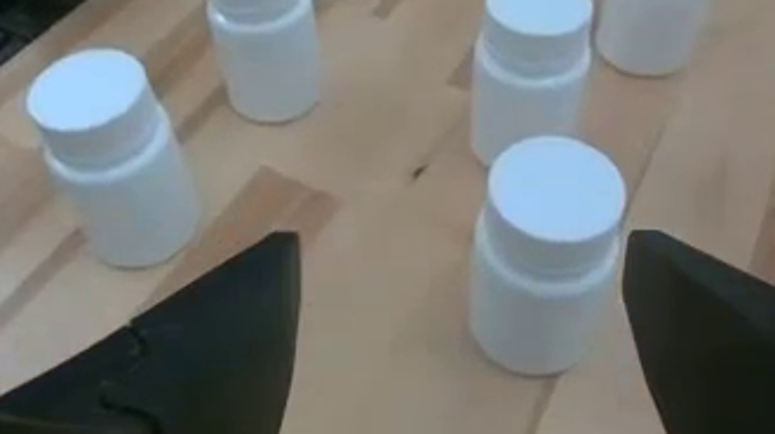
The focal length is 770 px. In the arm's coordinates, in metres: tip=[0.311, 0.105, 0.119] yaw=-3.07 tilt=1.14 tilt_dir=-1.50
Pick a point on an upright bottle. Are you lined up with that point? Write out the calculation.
Upright bottle: pixel (546, 249)
Going straight down, the gripper lands: below the image
Gap right in the image ~ 0.028 m
Gap up in the image ~ 0.050 m
Image right, in the arm's axes = (cos(yaw), sin(yaw)) = (cos(-3.07), sin(-3.07)) = (-0.997, -0.072)
Image up, in the arm's axes = (-sin(yaw), cos(yaw)) = (0.072, -0.997)
Move = gap right * image right + gap up * image up = 0.028 * (-0.997, -0.072) + 0.050 * (0.072, -0.997) = (-0.024, -0.052) m
New position = tip + move = (0.311, 0.105) + (-0.024, -0.052) = (0.287, 0.053) m
Distance to move = sqrt((-0.024)**2 + (-0.052)**2) = 0.057 m
Lined up (within 0.02 m)? 0.057 >= 0.02, so no
